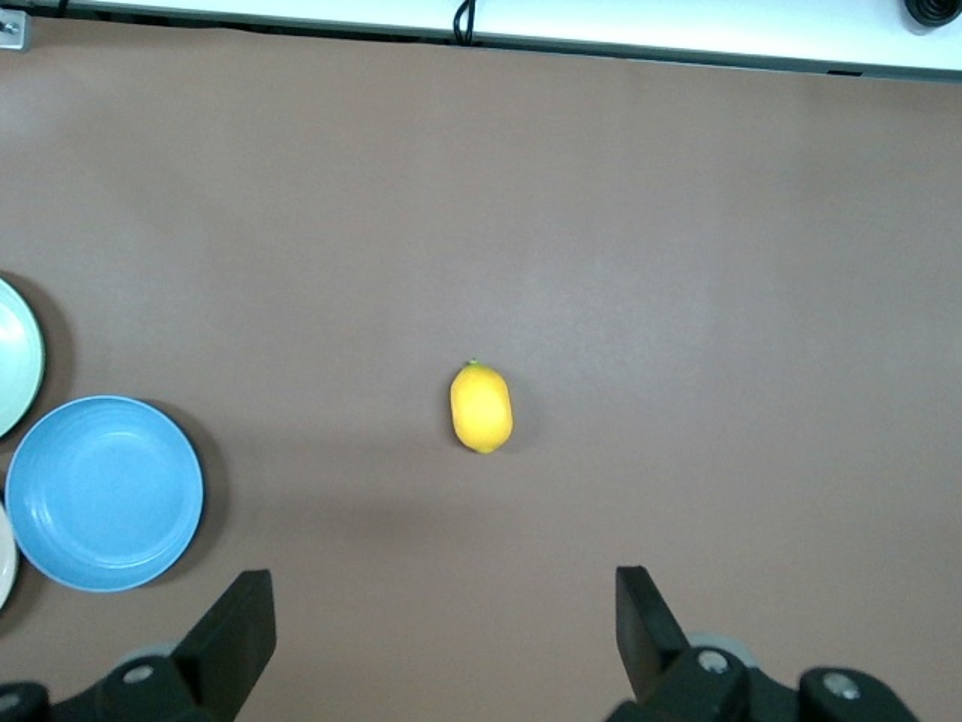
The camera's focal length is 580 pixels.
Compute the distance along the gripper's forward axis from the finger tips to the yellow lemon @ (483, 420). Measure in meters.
0.384 m
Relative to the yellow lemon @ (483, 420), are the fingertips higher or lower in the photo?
Lower
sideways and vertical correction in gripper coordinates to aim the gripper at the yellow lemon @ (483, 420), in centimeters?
Right 1.3 cm; down 3.9 cm
